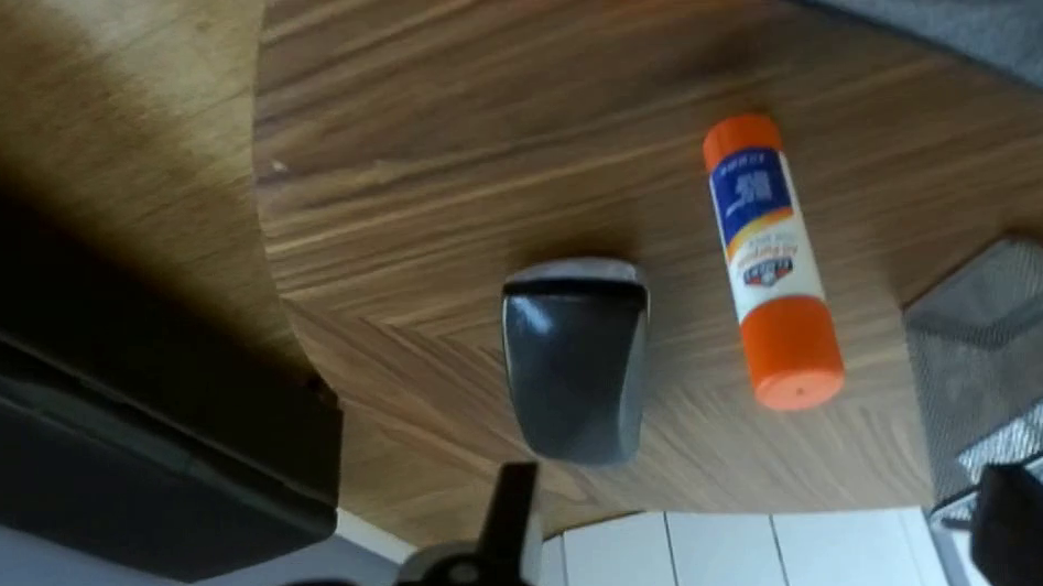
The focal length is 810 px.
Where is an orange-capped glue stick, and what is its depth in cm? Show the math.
Location: (781, 304)
Opposite edges: (728, 273), (812, 252)
Size in the image = √((812 - 728)² + (273 - 252)²) = 87 px
True size ≈ 2.7 cm
Distance from the camera = focal length · true size / size in the image = 810 · 2.7 / 87 = 25.1 cm
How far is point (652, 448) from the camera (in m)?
0.52
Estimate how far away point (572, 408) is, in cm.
39.7
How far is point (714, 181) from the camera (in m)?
0.28
